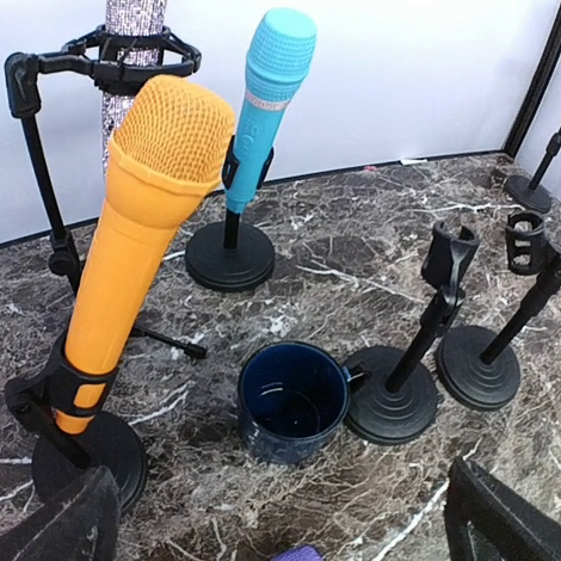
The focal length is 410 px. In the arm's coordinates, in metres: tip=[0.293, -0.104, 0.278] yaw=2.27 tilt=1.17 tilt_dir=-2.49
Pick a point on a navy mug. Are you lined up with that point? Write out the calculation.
Navy mug: pixel (291, 382)
Spot straight below the gripper: (243, 558)
Offset right in the image ~ 0.039 m
Offset up in the image ~ 0.159 m
Image right, in the arm's axes = (cos(yaw), sin(yaw)) = (cos(2.27), sin(2.27)) = (-0.644, 0.765)
Image up, in the arm's axes = (-sin(yaw), cos(yaw)) = (-0.765, -0.644)
Move = offset right * image right + offset up * image up = 0.039 * (-0.644, 0.765) + 0.159 * (-0.765, -0.644) = (-0.147, -0.073) m
New position = tip + move = (0.293, -0.104) + (-0.147, -0.073) = (0.146, -0.177) m
Length of the move = sqrt((-0.147)**2 + (-0.073)**2) = 0.164 m
Lined up (within 0.02 m)? 0.164 >= 0.02, so no
